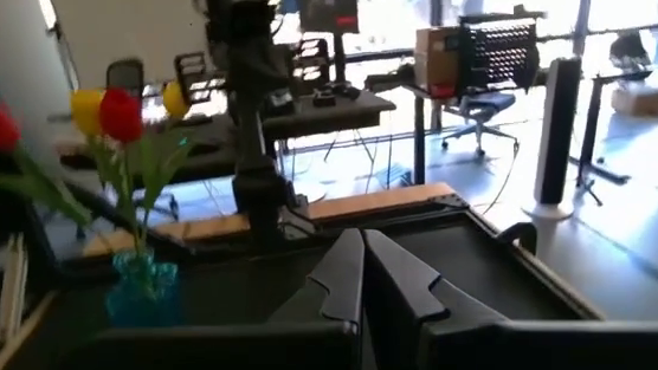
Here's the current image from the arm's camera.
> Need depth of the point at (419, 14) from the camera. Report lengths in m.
3.61
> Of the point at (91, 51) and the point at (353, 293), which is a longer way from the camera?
point at (91, 51)
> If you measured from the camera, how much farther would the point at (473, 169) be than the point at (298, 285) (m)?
2.62
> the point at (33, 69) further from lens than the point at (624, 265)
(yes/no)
Yes
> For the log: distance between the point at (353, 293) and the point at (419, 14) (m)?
4.00
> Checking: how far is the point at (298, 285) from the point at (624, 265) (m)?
2.04
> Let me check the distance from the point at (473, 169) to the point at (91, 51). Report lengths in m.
3.14
